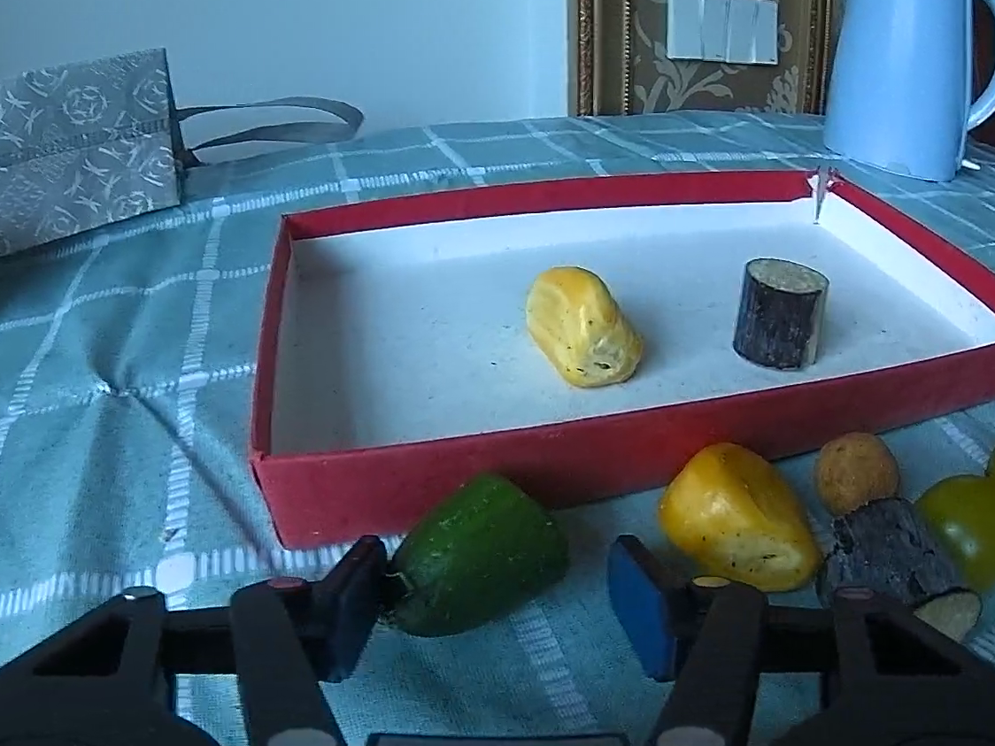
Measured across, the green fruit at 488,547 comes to 29 mm.
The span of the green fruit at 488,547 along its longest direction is 41 mm.
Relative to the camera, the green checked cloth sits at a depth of 201 mm.
